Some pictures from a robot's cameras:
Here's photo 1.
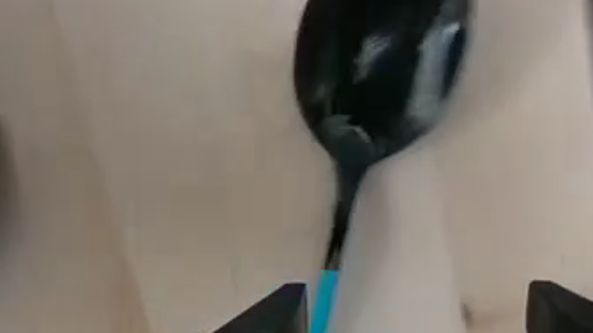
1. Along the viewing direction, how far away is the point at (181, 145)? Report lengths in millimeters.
About 162 millimeters from the camera.
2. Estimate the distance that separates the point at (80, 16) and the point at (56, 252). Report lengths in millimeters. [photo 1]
Close to 63 millimeters.
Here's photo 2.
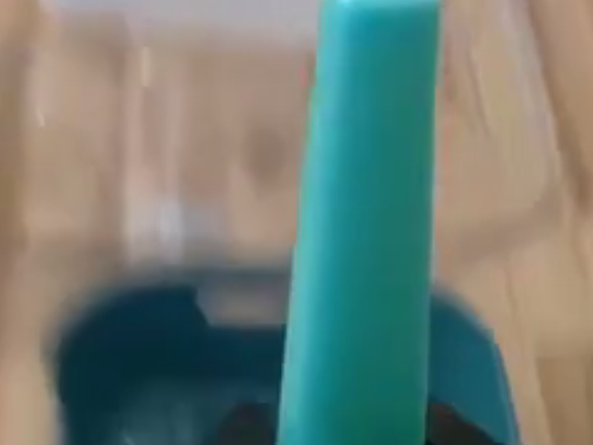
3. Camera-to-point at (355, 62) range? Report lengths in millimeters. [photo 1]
144 millimeters from the camera.
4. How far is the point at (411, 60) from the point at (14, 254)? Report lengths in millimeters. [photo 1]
Roughly 119 millimeters in a straight line.
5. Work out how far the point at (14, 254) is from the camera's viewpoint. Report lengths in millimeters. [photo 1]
Estimated at 165 millimeters.
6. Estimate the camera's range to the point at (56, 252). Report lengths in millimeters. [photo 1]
165 millimeters from the camera.
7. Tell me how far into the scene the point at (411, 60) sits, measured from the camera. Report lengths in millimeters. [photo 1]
I'd say 143 millimeters.
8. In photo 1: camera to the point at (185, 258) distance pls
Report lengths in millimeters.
Around 165 millimeters.
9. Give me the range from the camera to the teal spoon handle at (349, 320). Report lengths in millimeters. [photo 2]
Somewhere near 88 millimeters.
